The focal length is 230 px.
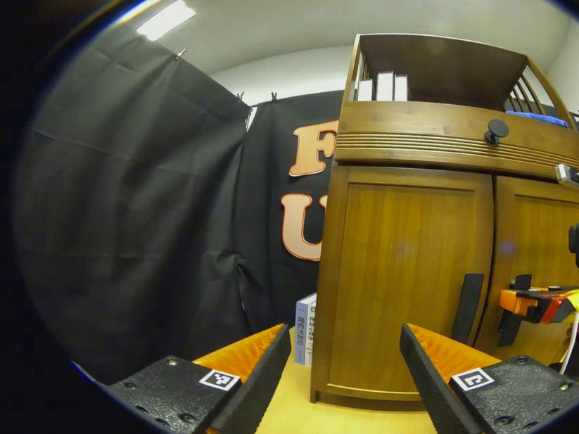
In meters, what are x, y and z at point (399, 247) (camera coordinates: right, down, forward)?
(0.164, 0.053, 0.308)

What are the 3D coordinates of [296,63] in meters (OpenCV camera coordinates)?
(-0.044, -1.394, 1.432)

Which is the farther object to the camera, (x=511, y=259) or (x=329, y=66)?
(x=329, y=66)

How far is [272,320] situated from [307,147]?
39.90 inches

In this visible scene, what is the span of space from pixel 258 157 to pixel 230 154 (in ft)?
0.518

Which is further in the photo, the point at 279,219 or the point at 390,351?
the point at 279,219

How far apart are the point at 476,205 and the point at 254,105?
56.98 inches

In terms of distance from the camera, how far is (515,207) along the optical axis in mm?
222

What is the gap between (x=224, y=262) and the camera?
1059mm

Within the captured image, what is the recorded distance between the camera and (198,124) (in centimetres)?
96.6

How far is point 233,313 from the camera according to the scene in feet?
3.325

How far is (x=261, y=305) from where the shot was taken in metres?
1.107

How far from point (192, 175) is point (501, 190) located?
1.082m

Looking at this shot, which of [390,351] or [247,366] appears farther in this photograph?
[390,351]

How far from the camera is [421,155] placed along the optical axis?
0.984 feet

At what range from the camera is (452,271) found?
0.265m

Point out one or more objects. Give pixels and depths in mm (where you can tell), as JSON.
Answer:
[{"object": "round dark knob", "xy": [497, 130], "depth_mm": 212}, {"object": "pale wooden tabletop", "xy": [335, 432]}]

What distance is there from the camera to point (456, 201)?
0.275 meters
